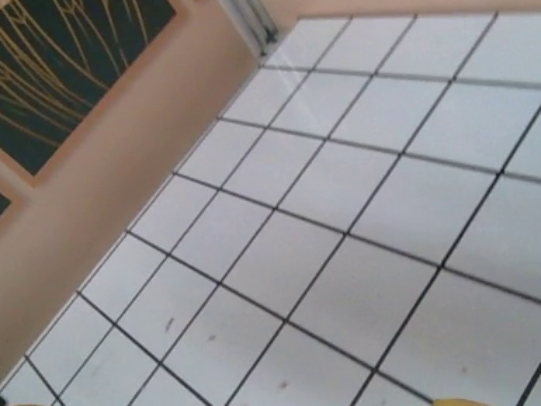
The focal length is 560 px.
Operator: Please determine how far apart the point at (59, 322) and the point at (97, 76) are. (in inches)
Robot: 12.8in.
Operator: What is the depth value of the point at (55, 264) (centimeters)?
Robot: 73.5cm.
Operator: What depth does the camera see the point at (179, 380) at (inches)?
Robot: 20.4in.
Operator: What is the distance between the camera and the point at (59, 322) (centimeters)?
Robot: 66.7cm.
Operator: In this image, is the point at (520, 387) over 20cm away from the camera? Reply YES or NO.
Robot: YES.
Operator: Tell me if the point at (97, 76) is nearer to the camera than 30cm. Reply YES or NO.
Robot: NO.
